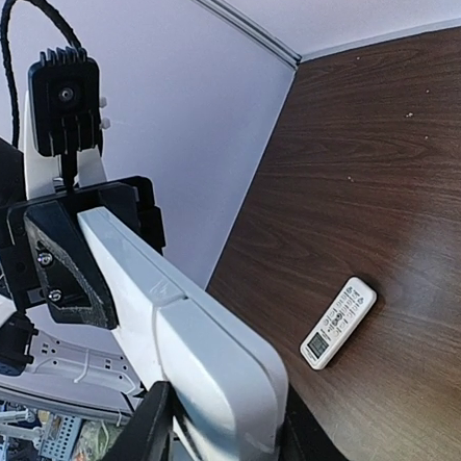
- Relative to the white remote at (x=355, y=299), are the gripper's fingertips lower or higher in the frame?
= lower
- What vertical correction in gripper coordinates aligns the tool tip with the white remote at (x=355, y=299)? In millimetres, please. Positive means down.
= 187
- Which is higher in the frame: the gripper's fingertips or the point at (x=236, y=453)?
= the gripper's fingertips
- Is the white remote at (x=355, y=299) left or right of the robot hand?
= right
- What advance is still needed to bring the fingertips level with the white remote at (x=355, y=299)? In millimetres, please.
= 276
